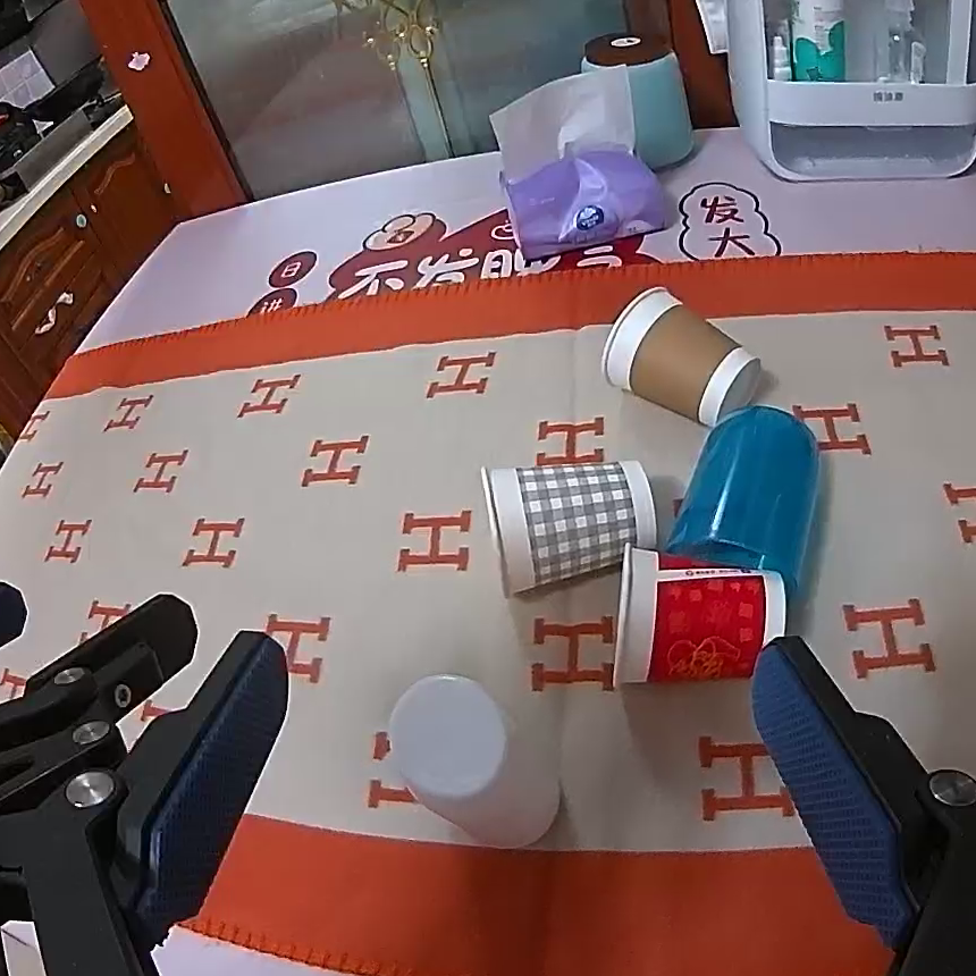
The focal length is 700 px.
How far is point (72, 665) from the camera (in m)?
0.123
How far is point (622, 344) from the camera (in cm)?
45.3
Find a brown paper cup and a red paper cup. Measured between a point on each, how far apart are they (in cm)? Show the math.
Brown paper cup: pixel (662, 352), depth ≈ 44.2 cm
Red paper cup: pixel (693, 623), depth ≈ 31.3 cm
Difference across the image ≈ 14.8 cm
Depth difference = 44.2 - 31.3 = 12.9 cm
Straight-line distance = √(difference across the image² + depth difference²) = √(14.8² + 12.9²) = 19.6 cm
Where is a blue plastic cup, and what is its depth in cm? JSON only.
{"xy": [750, 501], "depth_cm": 34.9}
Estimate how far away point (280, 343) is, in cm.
64.0
